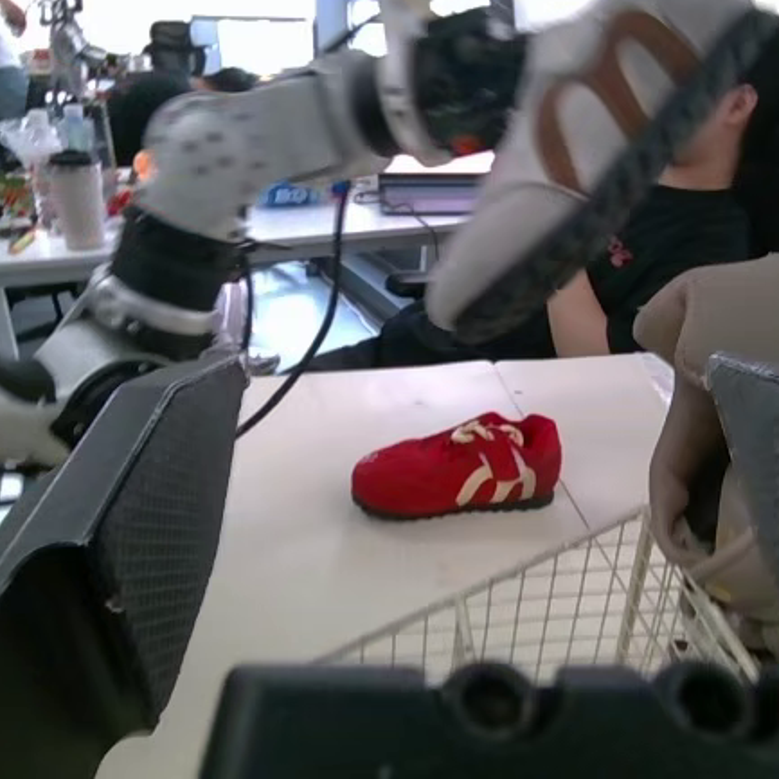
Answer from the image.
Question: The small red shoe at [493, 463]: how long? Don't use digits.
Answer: sixteen centimetres

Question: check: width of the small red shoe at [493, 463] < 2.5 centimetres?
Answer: no

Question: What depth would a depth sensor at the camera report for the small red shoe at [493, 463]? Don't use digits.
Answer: fifty-one centimetres

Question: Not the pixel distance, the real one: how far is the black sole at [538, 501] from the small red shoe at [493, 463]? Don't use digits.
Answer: six centimetres

